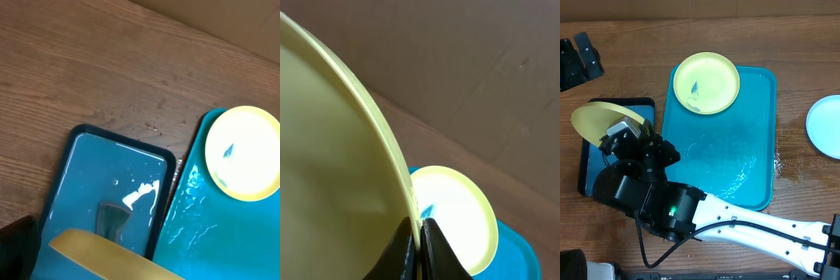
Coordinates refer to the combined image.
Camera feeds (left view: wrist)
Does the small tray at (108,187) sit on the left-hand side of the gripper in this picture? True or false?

true

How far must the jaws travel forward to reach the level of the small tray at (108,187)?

roughly 28.8cm

